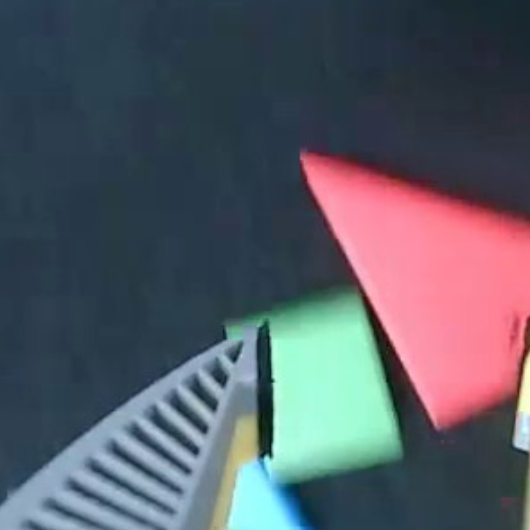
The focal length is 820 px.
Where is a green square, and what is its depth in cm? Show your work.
Location: (327, 381)
Opposite edges: (291, 304), (344, 471)
Span in the image = √((344 − 291)² + (471 − 304)²) = 175 px
True span ≈ 4.2 cm
Depth = focal length × true span / span in the image = 820 × 4.2 / 175 = 19.7 cm
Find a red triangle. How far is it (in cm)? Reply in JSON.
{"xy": [473, 286], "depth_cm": 19.4}
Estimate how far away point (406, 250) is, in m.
0.194
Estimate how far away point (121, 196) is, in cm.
19.7
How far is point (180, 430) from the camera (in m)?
0.103
